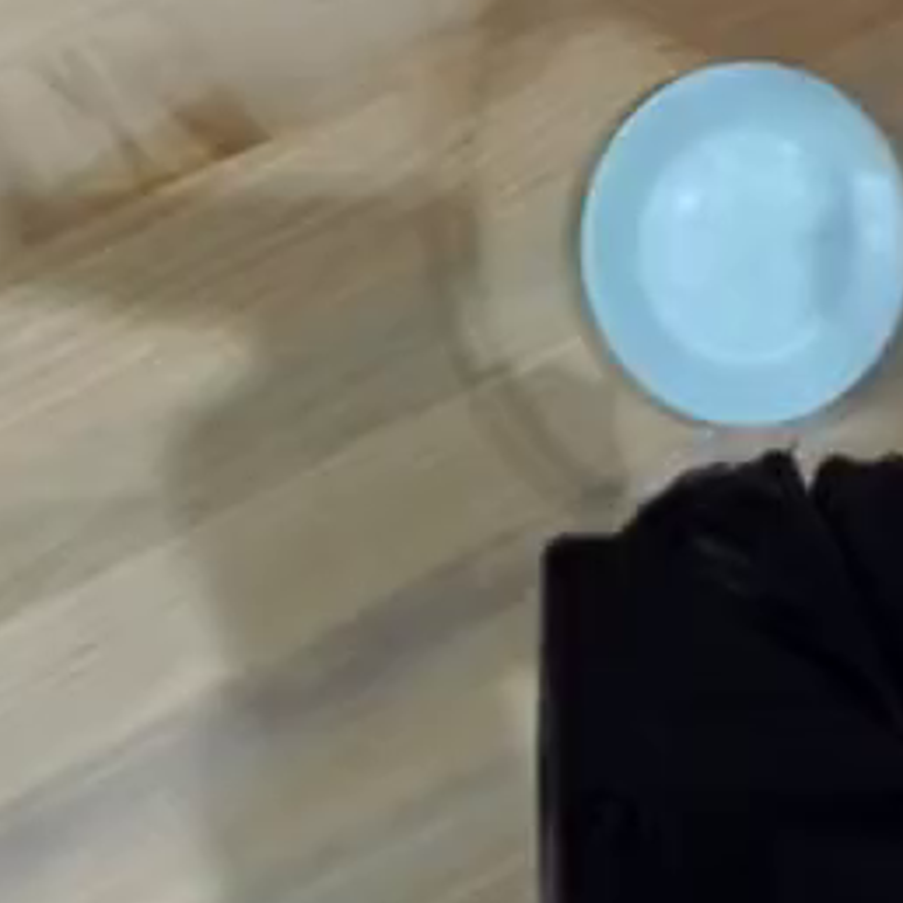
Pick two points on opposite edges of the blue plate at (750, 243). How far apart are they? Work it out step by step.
Physical size ≈ 11.7 cm
Edges: (745, 61), (745, 428)
Size in the image = 428 − 61 = 367 px
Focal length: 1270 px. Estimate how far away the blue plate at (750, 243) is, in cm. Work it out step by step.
Distance = focal length × physical size / size in the image = 1270 × 11.7 / 367 = 40.5 cm
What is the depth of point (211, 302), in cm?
37.1
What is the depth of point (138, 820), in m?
0.369
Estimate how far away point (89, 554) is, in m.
0.364
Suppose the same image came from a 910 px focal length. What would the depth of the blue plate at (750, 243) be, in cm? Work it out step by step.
Distance = focal length × physical size / size in the image = 910 × 11.7 / 367 = 29.0 cm
